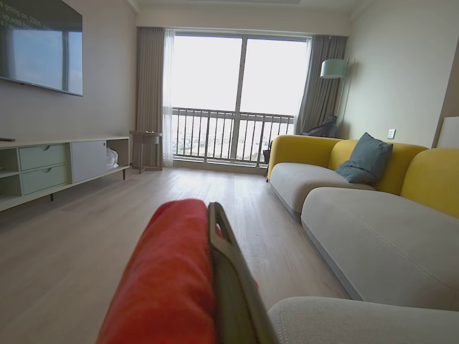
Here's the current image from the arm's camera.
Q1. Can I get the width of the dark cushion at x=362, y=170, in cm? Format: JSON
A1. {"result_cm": 34.2}

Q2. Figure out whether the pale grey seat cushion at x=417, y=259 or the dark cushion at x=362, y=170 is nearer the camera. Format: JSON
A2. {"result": "pale grey seat cushion"}

